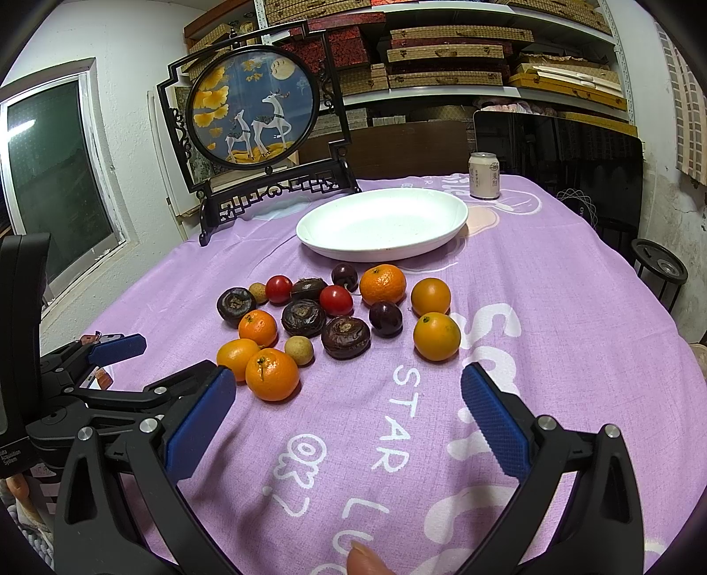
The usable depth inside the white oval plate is 30 mm.
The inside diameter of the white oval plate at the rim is 244 mm.
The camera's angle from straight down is 56 degrees.
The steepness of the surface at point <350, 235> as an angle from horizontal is 1 degree.
